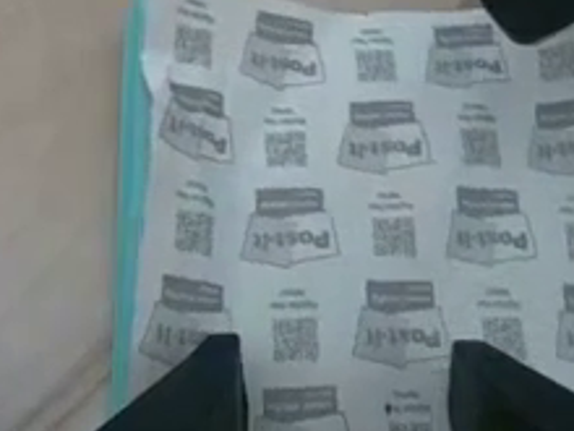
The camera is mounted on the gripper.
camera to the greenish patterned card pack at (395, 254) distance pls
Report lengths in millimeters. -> 127 millimetres
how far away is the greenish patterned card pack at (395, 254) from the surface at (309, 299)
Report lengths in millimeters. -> 15 millimetres
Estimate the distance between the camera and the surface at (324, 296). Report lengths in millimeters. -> 124 millimetres
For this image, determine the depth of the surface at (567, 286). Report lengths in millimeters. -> 127 millimetres
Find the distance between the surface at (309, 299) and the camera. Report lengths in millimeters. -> 123 millimetres
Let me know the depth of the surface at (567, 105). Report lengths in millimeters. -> 135 millimetres
